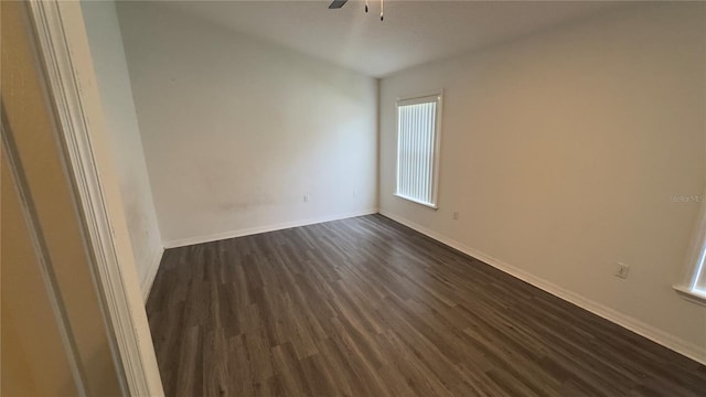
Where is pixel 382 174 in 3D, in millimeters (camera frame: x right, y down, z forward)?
(522, -423, 5047)

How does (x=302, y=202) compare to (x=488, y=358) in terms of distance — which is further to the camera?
(x=302, y=202)

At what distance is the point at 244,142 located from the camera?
12.8 feet

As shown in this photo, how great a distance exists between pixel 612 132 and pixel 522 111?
2.45 feet

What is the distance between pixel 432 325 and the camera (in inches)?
87.0

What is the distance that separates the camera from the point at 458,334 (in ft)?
6.92

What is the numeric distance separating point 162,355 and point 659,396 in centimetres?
307

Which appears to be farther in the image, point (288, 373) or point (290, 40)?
point (290, 40)

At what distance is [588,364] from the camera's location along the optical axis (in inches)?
72.5

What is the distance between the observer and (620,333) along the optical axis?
2.12 metres

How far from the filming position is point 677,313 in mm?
1937

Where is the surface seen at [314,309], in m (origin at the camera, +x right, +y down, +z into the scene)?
(-0.33, 0.95, 2.42)

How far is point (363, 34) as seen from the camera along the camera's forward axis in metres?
3.04

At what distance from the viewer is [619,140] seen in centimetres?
210

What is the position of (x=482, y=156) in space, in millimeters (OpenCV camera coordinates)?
(1444, -473, 3148)

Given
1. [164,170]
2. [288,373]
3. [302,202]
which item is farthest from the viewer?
[302,202]

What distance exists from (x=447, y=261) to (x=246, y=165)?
2951mm

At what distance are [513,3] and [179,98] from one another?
3.58 metres

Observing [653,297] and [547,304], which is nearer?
[653,297]

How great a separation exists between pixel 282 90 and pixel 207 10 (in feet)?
3.99

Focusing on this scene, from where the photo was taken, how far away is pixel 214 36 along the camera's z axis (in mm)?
3518

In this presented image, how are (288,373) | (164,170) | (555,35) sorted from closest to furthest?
(288,373) < (555,35) < (164,170)

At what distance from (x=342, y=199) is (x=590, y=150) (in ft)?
11.0
